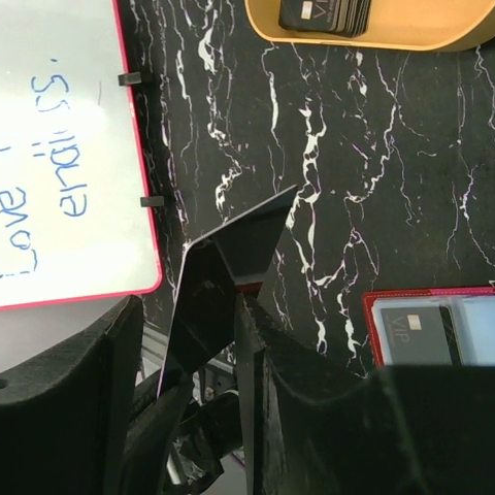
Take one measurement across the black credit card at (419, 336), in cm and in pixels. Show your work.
Actual size ≈ 5.0 cm
Edge pixels: (387, 338), (455, 334)
Apparent size = √((455 - 387)² + (338 - 334)²) = 68 px
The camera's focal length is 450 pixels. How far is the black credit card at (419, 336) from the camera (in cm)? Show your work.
Depth = focal length × actual size / apparent size = 450 × 5.0 / 68 = 33.1 cm
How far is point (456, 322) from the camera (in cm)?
29.5
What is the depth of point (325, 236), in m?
0.384
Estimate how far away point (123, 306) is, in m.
0.129
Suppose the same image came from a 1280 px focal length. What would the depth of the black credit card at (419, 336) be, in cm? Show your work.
Depth = focal length × actual size / apparent size = 1280 × 5.0 / 68 = 94.1 cm
